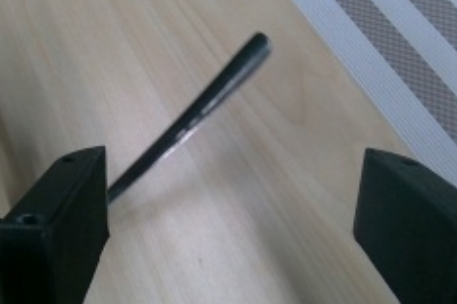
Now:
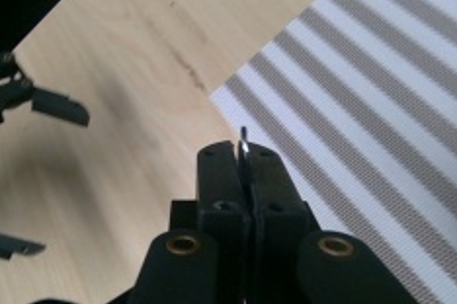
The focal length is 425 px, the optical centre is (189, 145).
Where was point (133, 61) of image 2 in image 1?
out of view
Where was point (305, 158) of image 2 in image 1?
out of view
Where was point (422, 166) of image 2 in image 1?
out of view
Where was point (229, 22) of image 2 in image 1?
out of view
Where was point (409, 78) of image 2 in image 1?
out of view
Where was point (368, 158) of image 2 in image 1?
out of view
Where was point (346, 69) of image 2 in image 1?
out of view
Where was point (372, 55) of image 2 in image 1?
out of view
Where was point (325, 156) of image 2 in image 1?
out of view
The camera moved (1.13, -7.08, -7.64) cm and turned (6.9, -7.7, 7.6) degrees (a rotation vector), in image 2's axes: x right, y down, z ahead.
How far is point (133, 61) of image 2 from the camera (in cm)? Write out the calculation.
Match in image 1: out of view, so can't triangulate
Estimated depth ≈ 35.7 cm
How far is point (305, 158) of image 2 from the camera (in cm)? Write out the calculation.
Match in image 1: out of view, so can't triangulate
Estimated depth ≈ 26.2 cm
